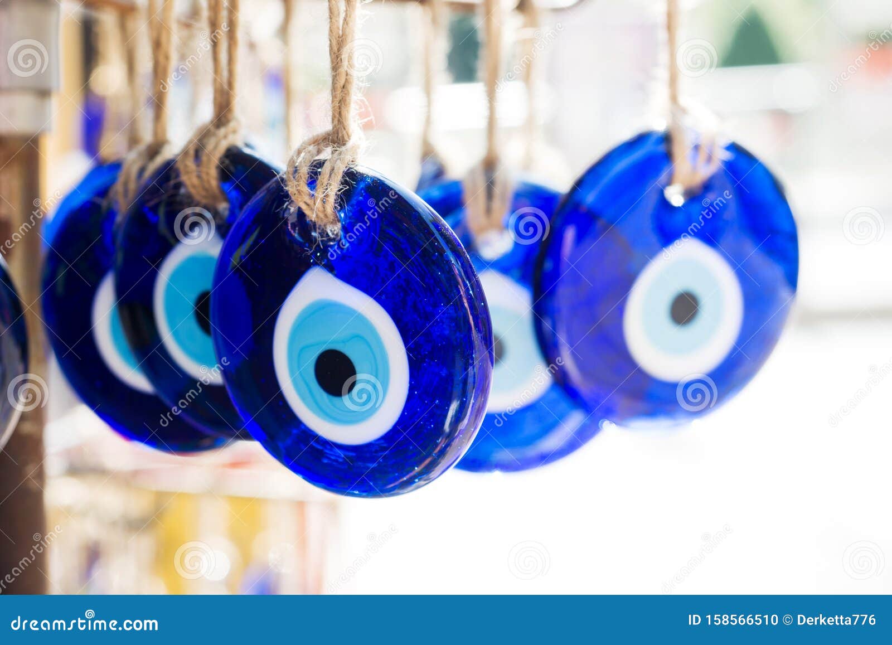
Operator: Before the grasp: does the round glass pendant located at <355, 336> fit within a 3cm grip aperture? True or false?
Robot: False.
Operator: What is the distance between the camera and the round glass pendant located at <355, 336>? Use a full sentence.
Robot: The round glass pendant located at <355, 336> sits 271mm from the camera.
